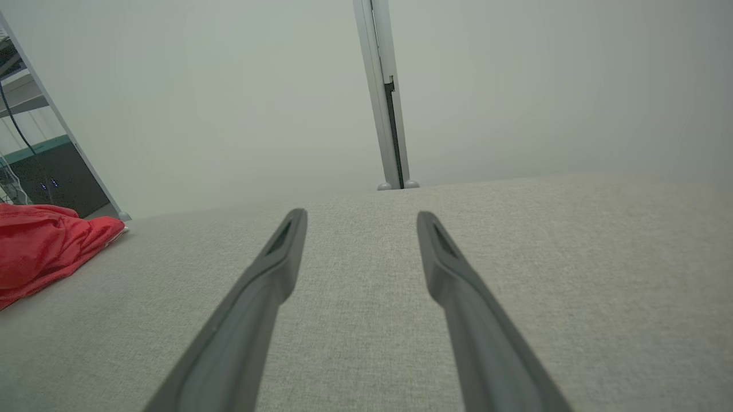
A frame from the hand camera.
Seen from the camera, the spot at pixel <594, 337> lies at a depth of 17.9 centimeters.
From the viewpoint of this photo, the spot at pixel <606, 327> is 18.4 centimeters away.
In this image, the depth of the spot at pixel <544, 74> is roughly 55.1 centimeters.
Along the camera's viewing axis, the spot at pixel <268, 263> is 7.9 centimeters out.
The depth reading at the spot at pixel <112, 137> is 83.5 centimeters.
